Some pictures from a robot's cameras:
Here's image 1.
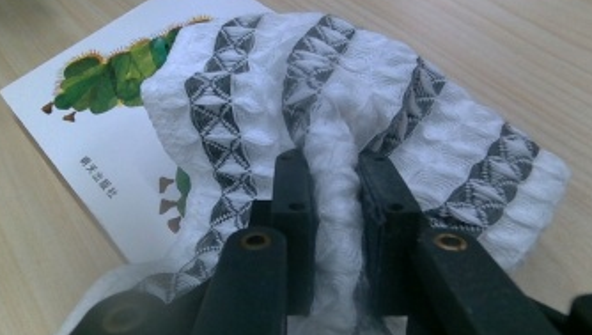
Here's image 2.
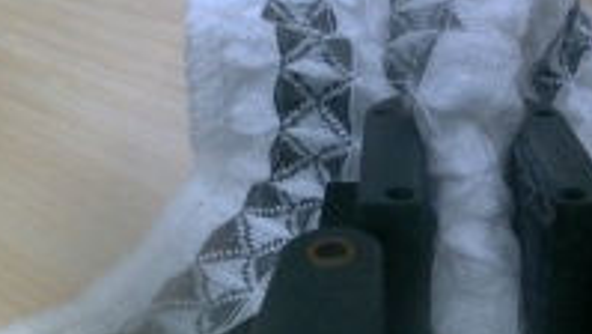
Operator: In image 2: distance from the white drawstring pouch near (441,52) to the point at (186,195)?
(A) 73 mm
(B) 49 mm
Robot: (B)
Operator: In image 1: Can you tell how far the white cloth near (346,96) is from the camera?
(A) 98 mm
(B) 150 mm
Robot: (A)
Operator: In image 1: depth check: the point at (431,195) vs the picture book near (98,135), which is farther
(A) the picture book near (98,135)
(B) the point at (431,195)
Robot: (A)
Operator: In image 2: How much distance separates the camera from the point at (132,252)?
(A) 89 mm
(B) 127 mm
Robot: (B)
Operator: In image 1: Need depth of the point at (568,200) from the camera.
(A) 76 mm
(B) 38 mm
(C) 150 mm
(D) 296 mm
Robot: (C)
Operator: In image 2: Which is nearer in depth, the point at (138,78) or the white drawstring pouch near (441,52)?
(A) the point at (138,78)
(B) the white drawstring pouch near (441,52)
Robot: (B)
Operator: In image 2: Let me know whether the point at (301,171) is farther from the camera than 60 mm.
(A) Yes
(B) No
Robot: (A)
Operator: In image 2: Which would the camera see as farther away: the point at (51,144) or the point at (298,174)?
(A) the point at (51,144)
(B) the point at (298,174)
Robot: (A)
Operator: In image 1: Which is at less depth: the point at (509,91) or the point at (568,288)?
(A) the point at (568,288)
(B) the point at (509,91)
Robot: (A)
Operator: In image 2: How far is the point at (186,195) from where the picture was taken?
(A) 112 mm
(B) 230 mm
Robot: (A)
